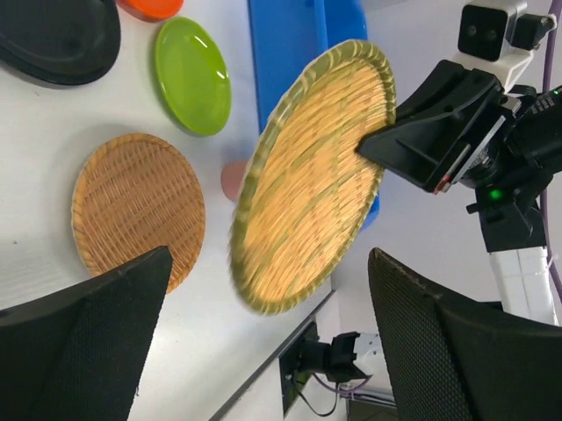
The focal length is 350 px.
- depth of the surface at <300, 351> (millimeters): 727
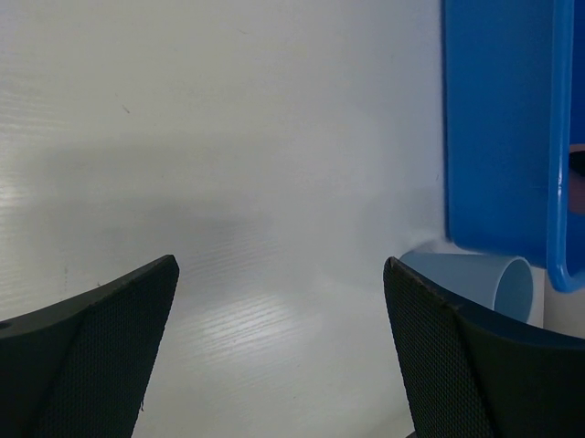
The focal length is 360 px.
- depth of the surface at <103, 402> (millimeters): 92
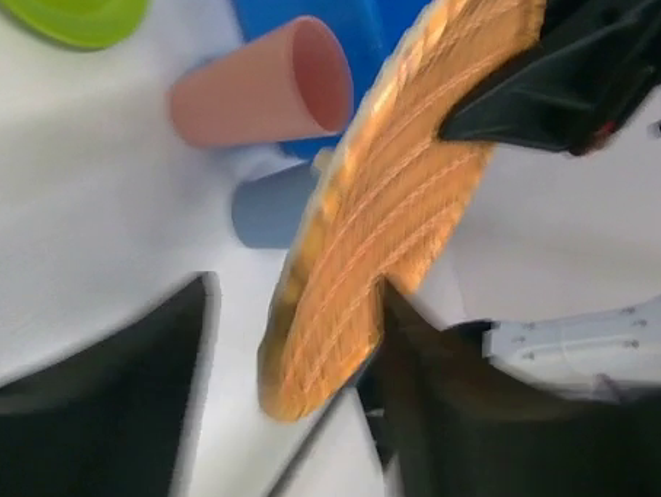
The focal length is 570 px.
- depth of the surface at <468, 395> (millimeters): 74
